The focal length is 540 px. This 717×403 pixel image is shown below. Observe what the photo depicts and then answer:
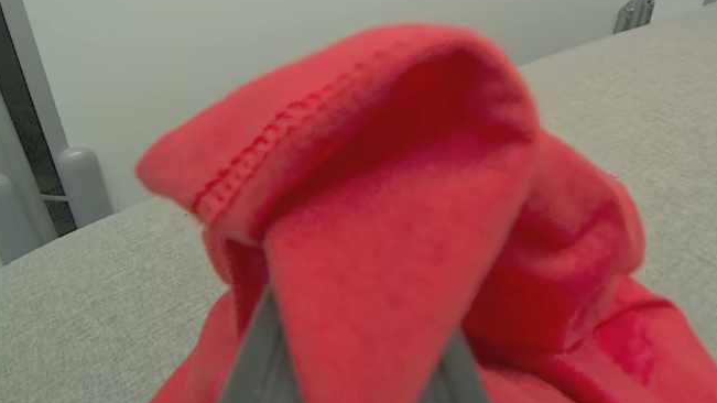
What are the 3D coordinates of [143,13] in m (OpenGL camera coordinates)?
(-0.218, 0.189, -0.526)

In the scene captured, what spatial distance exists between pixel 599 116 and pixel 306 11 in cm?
38.5

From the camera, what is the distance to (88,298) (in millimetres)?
269

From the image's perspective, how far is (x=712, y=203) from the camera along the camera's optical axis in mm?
303

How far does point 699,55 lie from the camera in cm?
47.2

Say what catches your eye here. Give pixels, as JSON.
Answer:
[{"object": "clothing", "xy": [419, 196]}]

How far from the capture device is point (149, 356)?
23.8 cm

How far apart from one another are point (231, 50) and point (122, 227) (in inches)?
13.48

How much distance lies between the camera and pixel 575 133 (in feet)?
1.19

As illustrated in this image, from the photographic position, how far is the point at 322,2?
2.094 ft

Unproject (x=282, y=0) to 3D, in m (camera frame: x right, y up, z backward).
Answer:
(-0.089, 0.234, -0.607)

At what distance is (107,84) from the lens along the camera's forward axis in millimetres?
547

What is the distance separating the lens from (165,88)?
23.15 inches
